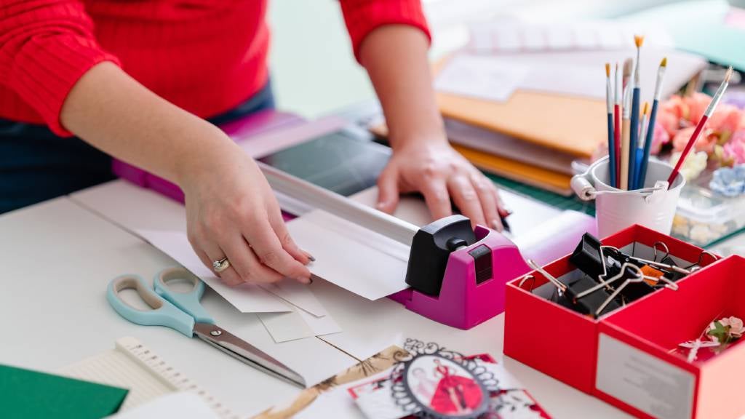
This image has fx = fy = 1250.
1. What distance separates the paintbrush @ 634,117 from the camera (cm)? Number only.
114.0
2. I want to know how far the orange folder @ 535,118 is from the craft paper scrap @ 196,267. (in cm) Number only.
48.6
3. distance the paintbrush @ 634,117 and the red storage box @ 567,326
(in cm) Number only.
24.4
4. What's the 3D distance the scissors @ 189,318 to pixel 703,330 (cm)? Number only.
44.3
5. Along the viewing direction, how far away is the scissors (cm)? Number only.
109.9
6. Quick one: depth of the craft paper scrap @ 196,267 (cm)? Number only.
117.9
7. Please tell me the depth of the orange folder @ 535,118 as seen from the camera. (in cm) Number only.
146.5
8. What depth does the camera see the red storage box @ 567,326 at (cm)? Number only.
99.6
